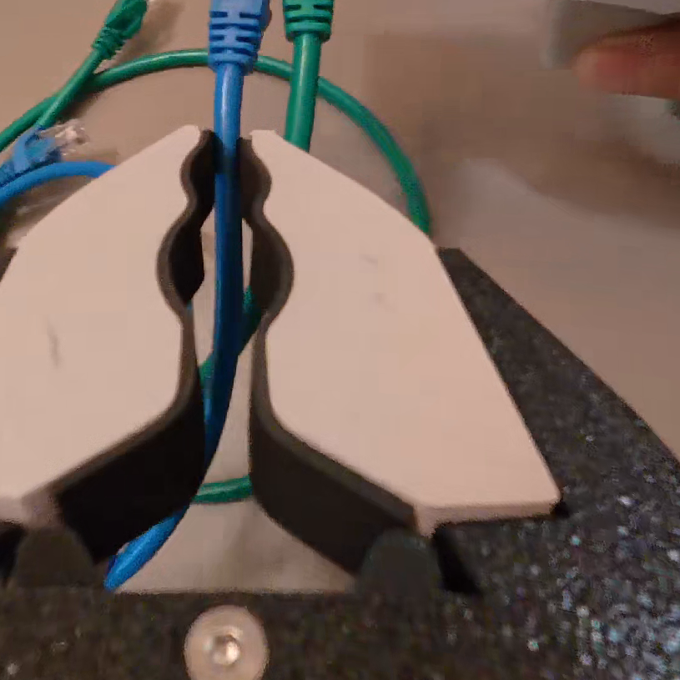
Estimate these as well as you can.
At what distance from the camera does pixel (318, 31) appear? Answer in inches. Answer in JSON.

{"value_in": 5.1}

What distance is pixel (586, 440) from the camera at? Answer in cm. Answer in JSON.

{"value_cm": 7.7}

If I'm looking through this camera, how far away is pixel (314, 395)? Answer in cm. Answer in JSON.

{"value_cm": 7.7}

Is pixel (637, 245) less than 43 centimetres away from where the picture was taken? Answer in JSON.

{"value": true}

